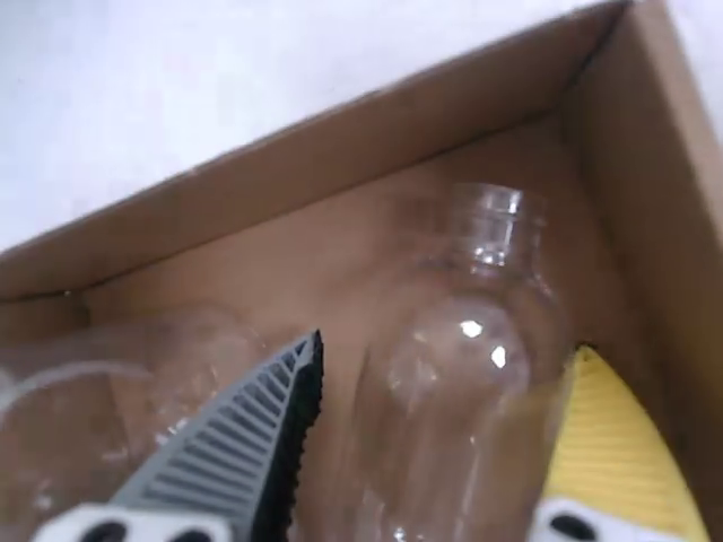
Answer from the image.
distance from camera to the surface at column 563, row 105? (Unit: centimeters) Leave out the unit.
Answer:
13.7
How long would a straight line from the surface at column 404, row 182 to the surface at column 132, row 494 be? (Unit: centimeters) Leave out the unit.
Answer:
10.8
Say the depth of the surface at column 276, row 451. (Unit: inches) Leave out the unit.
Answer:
3.7
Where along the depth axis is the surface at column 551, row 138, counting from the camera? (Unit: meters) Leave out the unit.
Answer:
0.143
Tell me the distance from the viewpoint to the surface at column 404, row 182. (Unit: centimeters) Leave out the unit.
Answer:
15.4
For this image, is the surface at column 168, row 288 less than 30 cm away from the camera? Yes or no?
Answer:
yes
